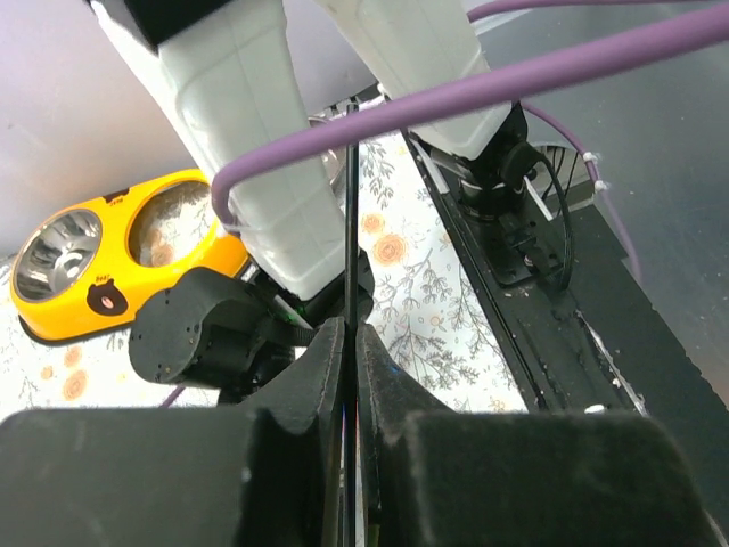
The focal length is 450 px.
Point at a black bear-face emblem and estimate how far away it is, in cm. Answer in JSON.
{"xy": [105, 299], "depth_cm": 52.5}
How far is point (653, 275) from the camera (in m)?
0.39
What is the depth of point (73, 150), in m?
0.60
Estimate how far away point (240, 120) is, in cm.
18.6
